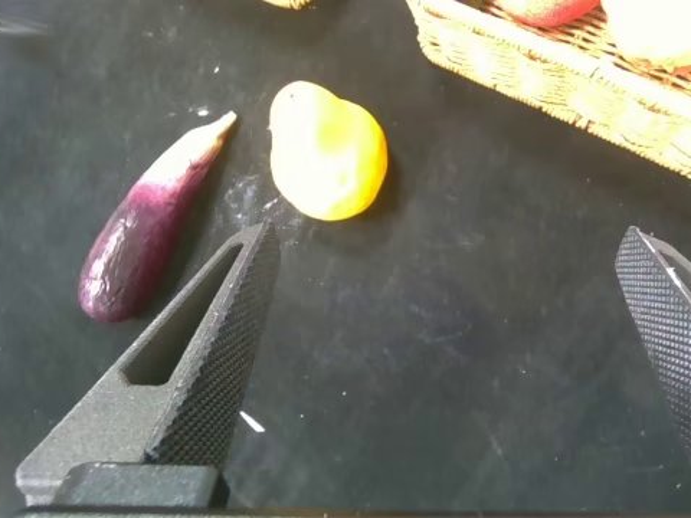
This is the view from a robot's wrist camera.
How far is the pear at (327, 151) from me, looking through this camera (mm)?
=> 260 mm
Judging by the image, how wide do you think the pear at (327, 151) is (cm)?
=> 6.8 cm
